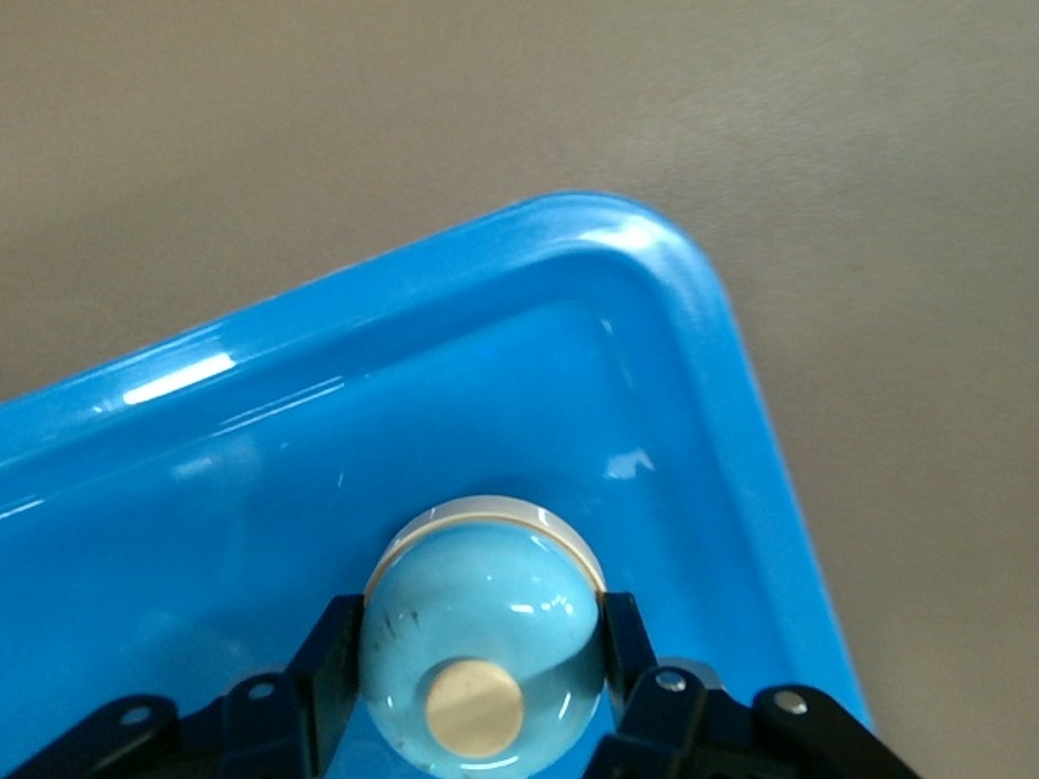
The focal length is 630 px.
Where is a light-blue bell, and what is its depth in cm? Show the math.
Pixel: (479, 625)
Edges: (361, 636), (599, 636)
Span in pixels = 599 - 361 = 238 px
Physical span ≈ 5.2 cm
Depth = focal length · physical span / span in pixels = 630 · 5.2 / 238 = 13.8 cm
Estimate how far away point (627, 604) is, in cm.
14.6
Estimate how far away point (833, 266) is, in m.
0.176
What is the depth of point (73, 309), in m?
0.175
